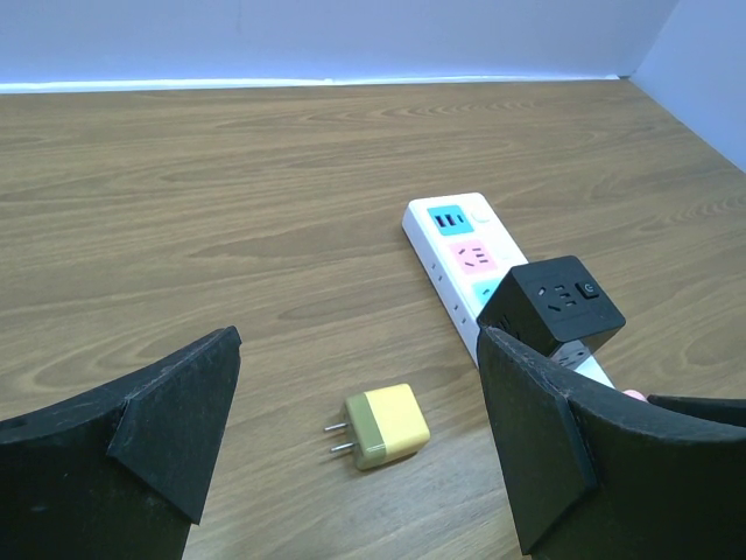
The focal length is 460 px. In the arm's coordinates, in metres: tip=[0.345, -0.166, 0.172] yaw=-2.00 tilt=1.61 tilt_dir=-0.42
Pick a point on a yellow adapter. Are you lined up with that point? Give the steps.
Yellow adapter: pixel (385, 426)
Spot straight below the gripper: (313, 491)
Error right in the image ≈ 0.037 m
Error up in the image ≈ 0.031 m
Image right, in the arm's axes = (cos(yaw), sin(yaw)) = (cos(-2.00), sin(-2.00)) = (-0.416, -0.909)
Image up, in the arm's axes = (-sin(yaw), cos(yaw)) = (0.909, -0.416)
Move = error right × image right + error up × image up = 0.037 × (-0.416, -0.909) + 0.031 × (0.909, -0.416) = (0.013, -0.047) m
Target = tip + move = (0.345, -0.166) + (0.013, -0.047) = (0.358, -0.213) m
Distance to move = √(0.013² + (-0.047)²) = 0.049 m
Lined up (within 0.02 m)? 0.049 ≥ 0.02, so no
